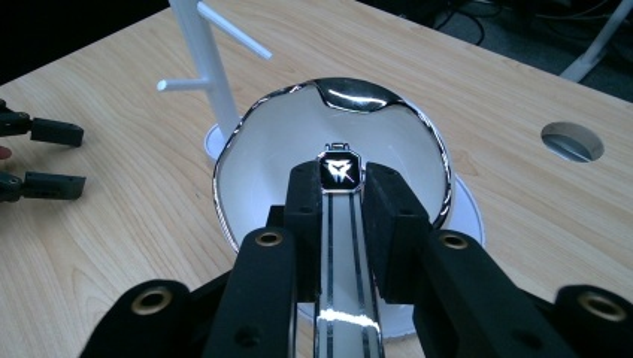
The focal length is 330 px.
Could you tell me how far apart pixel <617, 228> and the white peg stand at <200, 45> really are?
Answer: 33.1cm
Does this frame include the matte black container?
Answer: No
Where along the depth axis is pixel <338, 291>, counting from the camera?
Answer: 8.1cm
